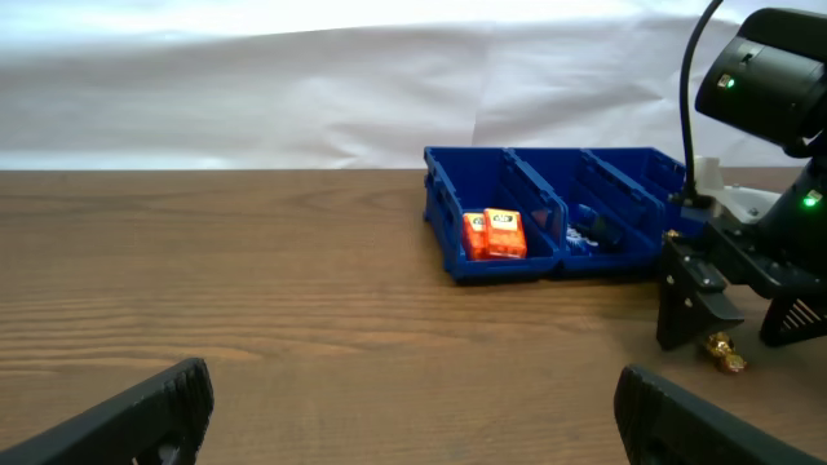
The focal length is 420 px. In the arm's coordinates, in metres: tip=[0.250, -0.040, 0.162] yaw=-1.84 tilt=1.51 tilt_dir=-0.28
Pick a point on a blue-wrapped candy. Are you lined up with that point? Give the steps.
Blue-wrapped candy: pixel (578, 239)
Going straight down, the gripper lands: below the picture
Error right in the picture: about 0.173 m
Error up in the picture: about 0.322 m
Picture right, in the arm's axes = (cos(yaw), sin(yaw)) = (cos(-1.84), sin(-1.84)) = (-0.266, -0.964)
Picture up, in the arm's axes = (-sin(yaw), cos(yaw)) = (0.964, -0.266)
Move = error right * picture right + error up * picture up = 0.173 * (-0.266, -0.964) + 0.322 * (0.964, -0.266) = (0.264, -0.252) m
Goal = tip + move = (0.250, -0.040) + (0.264, -0.252) = (0.514, -0.292) m
Distance to move = sqrt(0.264^2 + (-0.252)^2) = 0.365 m
Lined up (within 0.02 m)? 0.365 >= 0.02, so no
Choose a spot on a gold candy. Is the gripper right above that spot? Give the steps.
Gold candy: pixel (722, 351)
Going straight down, the gripper lands: below the picture
Error right in the picture: about 0.248 m
Error up in the picture: about 0.183 m
Picture right, in the arm's axes = (cos(yaw), sin(yaw)) = (cos(-1.84), sin(-1.84)) = (-0.266, -0.964)
Picture up, in the arm's axes = (-sin(yaw), cos(yaw)) = (0.964, -0.266)
Move = error right * picture right + error up * picture up = 0.248 * (-0.266, -0.964) + 0.183 * (0.964, -0.266) = (0.110, -0.288) m
Goal = tip + move = (0.250, -0.040) + (0.110, -0.288) = (0.360, -0.328) m
Distance to move = sqrt(0.110^2 + (-0.288)^2) = 0.308 m
Lined up (within 0.02 m)? 0.308 >= 0.02, so no
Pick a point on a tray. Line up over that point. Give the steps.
Tray: pixel (498, 270)
Going straight down, the gripper lands: below the picture
Error right in the picture: about 0.080 m
Error up in the picture: about 0.252 m
Picture right, in the arm's axes = (cos(yaw), sin(yaw)) = (cos(-1.84), sin(-1.84)) = (-0.266, -0.964)
Picture up, in the arm's axes = (-sin(yaw), cos(yaw)) = (0.964, -0.266)
Move = error right * picture right + error up * picture up = 0.080 * (-0.266, -0.964) + 0.252 * (0.964, -0.266) = (0.222, -0.144) m
Goal = tip + move = (0.250, -0.040) + (0.222, -0.144) = (0.472, -0.184) m
Distance to move = sqrt(0.222^2 + (-0.144)^2) = 0.265 m
Lined up already (within 0.02 m)? 0.265 >= 0.02, so no
